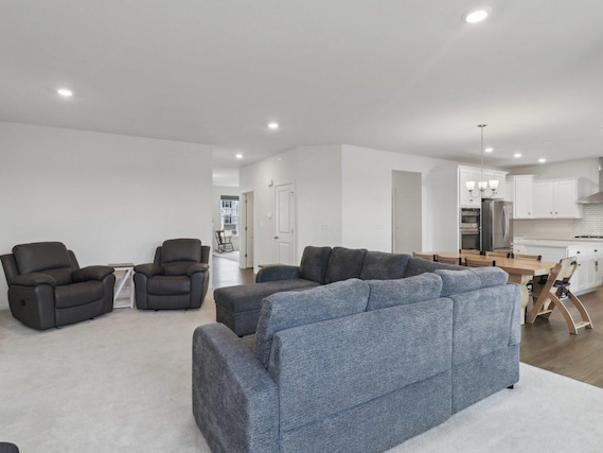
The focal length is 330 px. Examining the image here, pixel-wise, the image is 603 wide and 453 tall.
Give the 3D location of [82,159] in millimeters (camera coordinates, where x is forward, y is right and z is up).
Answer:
(5192, -3485, 1059)

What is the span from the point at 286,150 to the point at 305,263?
3130mm

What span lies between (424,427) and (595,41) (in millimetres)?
3185

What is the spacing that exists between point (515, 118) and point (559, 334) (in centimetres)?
287

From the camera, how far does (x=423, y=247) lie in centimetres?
745

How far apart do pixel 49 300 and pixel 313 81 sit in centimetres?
376

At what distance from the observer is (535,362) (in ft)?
9.98

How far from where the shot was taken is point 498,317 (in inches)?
94.2

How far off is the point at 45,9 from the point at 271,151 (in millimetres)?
4790

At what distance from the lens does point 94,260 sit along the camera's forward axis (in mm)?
5270

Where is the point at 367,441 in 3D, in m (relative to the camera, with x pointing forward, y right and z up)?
(1.69, 0.33, -1.09)

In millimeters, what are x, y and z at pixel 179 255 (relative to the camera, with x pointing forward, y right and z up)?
(5211, -1932, -452)

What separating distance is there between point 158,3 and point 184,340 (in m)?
2.99

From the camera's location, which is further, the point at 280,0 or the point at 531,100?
the point at 531,100

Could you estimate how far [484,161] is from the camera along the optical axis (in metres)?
8.26

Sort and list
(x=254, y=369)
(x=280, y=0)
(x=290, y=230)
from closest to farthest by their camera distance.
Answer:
1. (x=254, y=369)
2. (x=280, y=0)
3. (x=290, y=230)

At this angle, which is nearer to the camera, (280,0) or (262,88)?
(280,0)

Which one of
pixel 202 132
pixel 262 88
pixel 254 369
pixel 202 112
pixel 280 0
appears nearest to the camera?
pixel 254 369

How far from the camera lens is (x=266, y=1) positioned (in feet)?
7.11

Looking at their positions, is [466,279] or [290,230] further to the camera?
[290,230]

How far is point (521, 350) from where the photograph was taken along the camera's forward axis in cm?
332

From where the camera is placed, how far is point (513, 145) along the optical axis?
6.38 metres

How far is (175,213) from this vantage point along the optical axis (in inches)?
234
